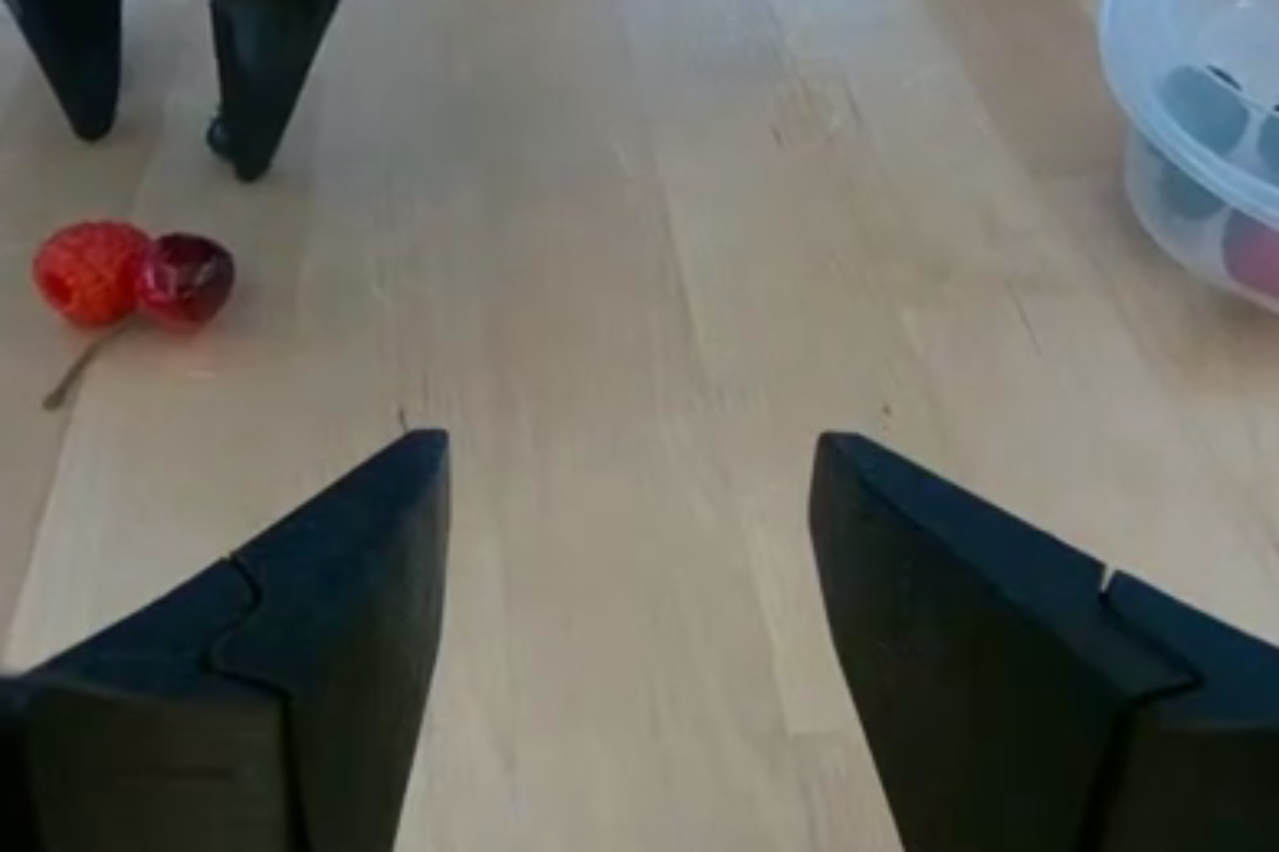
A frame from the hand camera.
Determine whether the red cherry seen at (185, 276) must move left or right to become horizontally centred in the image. right
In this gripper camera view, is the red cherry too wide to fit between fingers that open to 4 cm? no
